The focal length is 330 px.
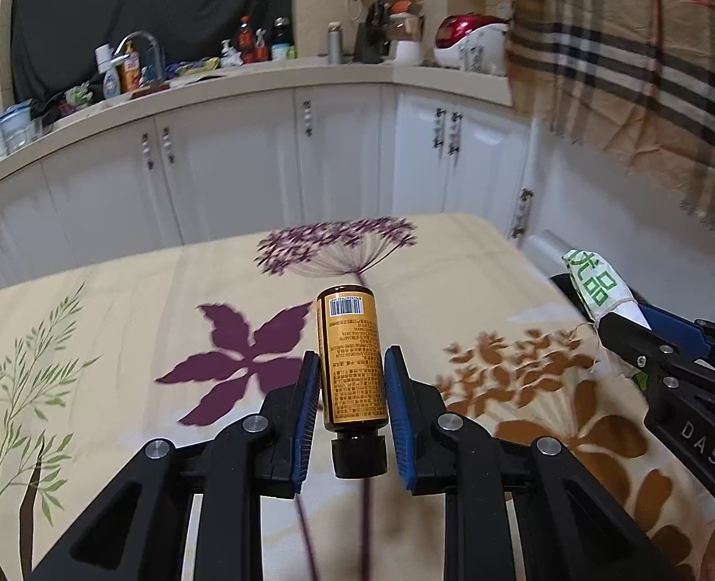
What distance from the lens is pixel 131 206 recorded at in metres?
0.847

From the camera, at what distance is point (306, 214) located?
114.6 cm

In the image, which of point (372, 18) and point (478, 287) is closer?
point (478, 287)

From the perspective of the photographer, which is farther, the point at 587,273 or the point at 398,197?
the point at 398,197

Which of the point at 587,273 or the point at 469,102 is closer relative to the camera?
the point at 587,273

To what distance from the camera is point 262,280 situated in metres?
0.288

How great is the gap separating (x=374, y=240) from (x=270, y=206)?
2.726 ft

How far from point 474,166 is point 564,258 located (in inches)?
27.16

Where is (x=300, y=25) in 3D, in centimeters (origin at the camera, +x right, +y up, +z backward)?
(-25.5, 120.6, -112.2)

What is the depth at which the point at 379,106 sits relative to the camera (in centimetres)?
98.2

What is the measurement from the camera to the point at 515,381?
19.9cm

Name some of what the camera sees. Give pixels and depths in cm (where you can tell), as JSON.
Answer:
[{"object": "cluttered counter", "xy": [219, 76]}, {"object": "floral tablecloth", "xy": [132, 316], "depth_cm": 24.8}, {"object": "amber bottle", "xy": [350, 358], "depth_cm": 11.4}]

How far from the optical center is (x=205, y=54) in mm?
1074

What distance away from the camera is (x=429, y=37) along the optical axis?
41.87 inches

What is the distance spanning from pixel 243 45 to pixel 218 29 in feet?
0.496

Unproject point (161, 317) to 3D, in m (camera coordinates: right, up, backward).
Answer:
(-0.170, -0.025, -0.248)

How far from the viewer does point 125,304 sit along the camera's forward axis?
0.852 feet

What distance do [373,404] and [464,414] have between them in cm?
10.4
